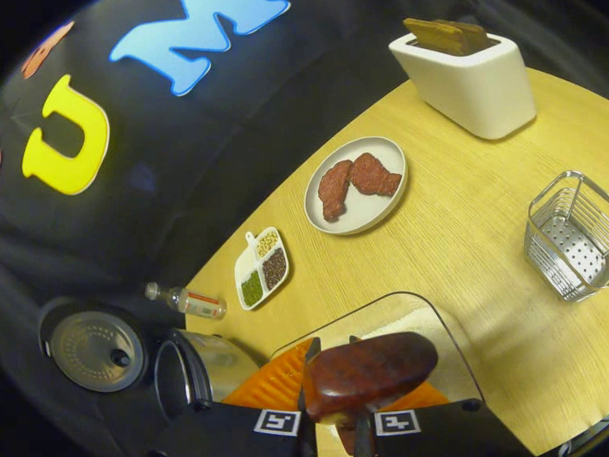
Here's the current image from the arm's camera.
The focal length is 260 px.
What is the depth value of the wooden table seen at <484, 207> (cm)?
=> Looks like 25.1 centimeters.
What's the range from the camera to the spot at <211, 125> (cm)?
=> Approximately 53.1 centimeters.
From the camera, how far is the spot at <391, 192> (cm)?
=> 34.9 centimeters from the camera.
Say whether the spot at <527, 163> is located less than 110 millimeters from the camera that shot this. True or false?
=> False.
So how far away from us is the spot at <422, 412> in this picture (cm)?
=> The depth is 5.5 centimeters.
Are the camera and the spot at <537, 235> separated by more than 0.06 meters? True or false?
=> True.
